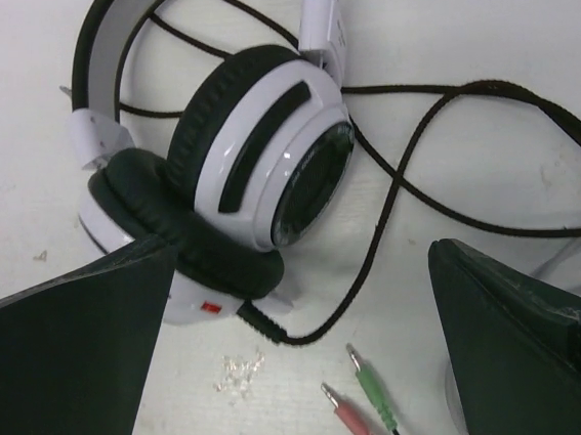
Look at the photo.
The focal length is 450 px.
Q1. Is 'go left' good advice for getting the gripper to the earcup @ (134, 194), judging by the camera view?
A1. yes

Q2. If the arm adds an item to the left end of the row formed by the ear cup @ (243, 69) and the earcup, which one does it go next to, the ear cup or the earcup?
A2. the earcup

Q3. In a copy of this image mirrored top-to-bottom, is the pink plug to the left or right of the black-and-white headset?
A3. right

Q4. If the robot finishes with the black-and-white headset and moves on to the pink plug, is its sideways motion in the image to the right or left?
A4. right

